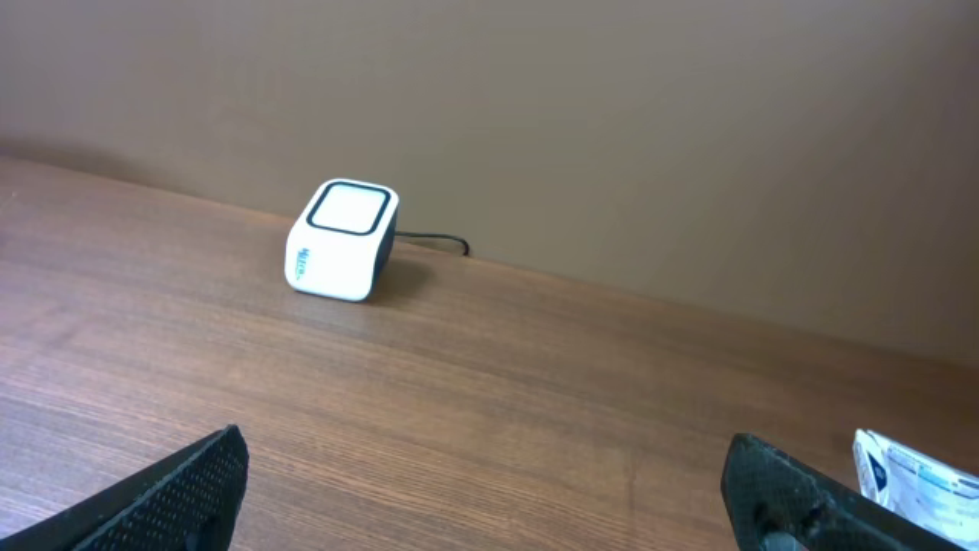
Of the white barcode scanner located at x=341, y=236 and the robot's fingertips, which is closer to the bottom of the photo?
the robot's fingertips

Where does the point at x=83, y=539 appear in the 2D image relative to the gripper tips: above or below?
below

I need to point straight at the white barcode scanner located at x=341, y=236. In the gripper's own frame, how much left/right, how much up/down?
left: 0.142 m and down: 0.096 m

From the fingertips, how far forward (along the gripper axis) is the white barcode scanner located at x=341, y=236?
about 0.382 m

